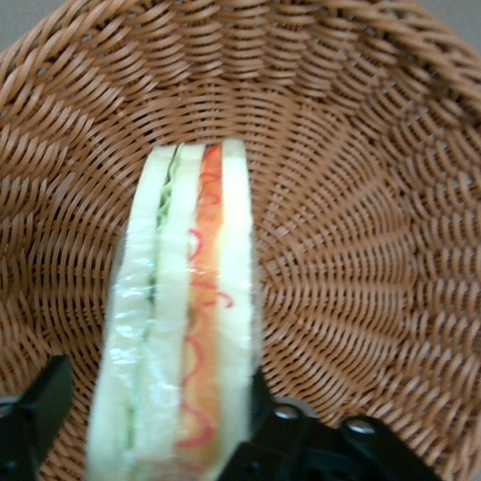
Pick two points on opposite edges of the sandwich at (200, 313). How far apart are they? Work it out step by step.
Real size ≈ 5.9 cm
Endpoints: (107, 305), (259, 318)
Size in the image = √((259 - 107)² + (318 - 305)²) = 153 px
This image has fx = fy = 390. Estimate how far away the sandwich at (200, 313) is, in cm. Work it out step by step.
Depth = focal length · real size / size in the image = 390 · 5.9 / 153 = 15.0 cm
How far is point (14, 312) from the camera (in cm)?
20.7
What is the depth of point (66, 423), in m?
0.213
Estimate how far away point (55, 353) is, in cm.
21.9
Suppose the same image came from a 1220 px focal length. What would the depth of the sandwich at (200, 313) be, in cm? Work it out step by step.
Depth = focal length · real size / size in the image = 1220 · 5.9 / 153 = 47.0 cm
